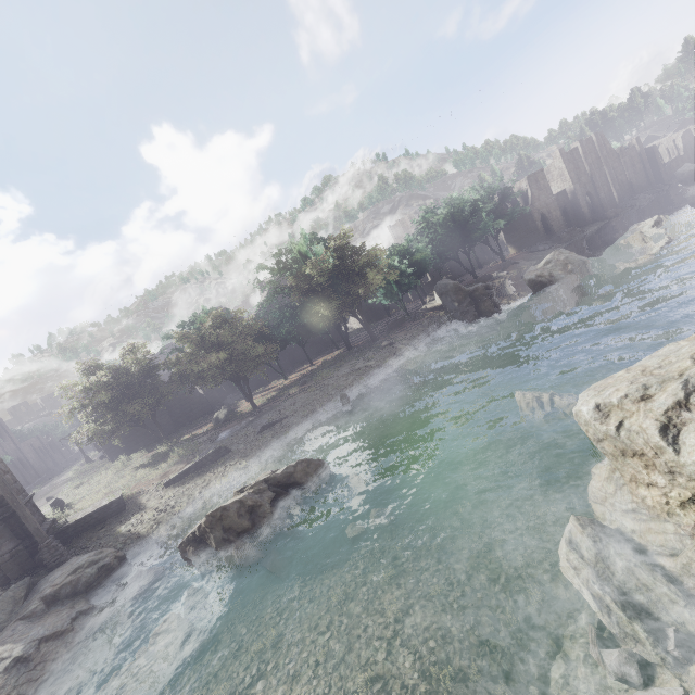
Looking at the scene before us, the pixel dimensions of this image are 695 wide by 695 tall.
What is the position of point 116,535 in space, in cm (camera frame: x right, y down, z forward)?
(-1109, 906, 1670)

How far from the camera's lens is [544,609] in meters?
7.24

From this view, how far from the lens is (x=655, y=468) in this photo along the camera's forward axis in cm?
611

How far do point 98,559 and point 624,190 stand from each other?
270ft

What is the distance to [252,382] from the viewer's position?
136 ft

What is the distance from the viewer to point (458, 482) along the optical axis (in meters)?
11.8

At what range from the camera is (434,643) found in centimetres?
707

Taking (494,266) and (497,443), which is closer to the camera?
(497,443)

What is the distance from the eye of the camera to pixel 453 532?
32.3 ft

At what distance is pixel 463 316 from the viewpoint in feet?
113

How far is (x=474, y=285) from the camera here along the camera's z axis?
4153 centimetres

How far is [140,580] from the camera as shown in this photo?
1322 cm

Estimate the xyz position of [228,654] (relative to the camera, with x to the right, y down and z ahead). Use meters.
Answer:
(-3.13, 8.08, 9.16)

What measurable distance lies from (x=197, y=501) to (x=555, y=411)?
1698cm

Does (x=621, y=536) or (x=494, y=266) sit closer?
(x=621, y=536)

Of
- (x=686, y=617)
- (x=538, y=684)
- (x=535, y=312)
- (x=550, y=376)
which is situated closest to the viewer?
(x=686, y=617)

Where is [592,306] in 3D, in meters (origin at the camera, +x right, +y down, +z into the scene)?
(16.55, -2.75, 23.48)

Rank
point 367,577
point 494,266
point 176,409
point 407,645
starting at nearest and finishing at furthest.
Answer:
point 407,645
point 367,577
point 176,409
point 494,266

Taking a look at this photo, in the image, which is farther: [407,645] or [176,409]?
[176,409]

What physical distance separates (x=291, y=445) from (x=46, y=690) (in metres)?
12.3

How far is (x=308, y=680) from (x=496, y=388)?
46.5 feet

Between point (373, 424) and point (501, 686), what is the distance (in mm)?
13399

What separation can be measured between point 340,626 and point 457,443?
26.5ft
